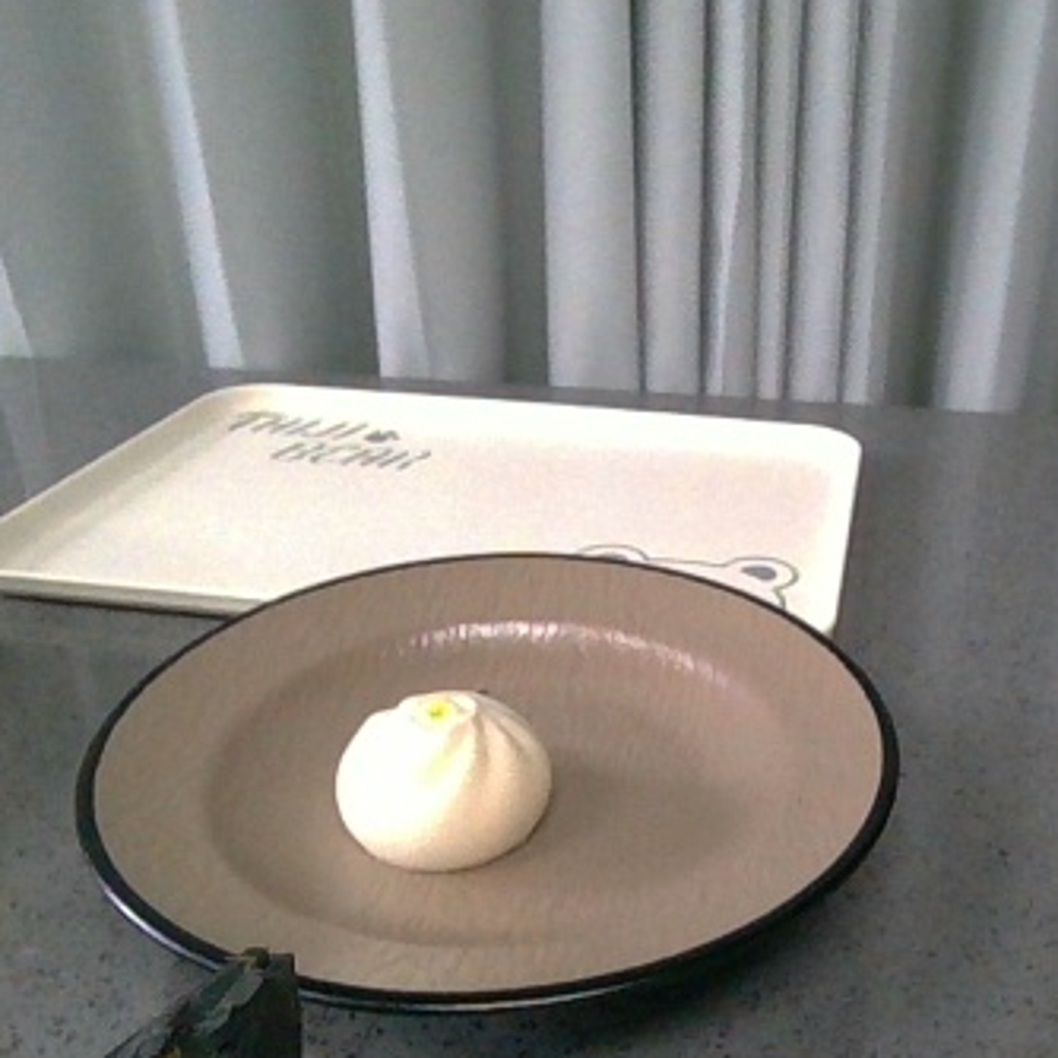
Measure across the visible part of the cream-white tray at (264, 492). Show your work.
Real span: about 38.3 cm
Edge pixels: (44, 493), (851, 514)
Span in pixels = sqrt((851 - 44)^2 + (514 - 493)^2) = 807 px
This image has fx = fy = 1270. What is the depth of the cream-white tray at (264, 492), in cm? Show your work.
Distance = focal length * real span / span in pixels = 1270 * 38.3 / 807 = 60.3 cm
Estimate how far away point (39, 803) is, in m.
0.399
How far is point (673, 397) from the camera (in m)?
0.774
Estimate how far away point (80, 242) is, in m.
0.807
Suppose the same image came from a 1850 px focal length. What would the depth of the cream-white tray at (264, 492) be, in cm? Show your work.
Distance = focal length * real span / span in pixels = 1850 * 38.3 / 807 = 87.8 cm
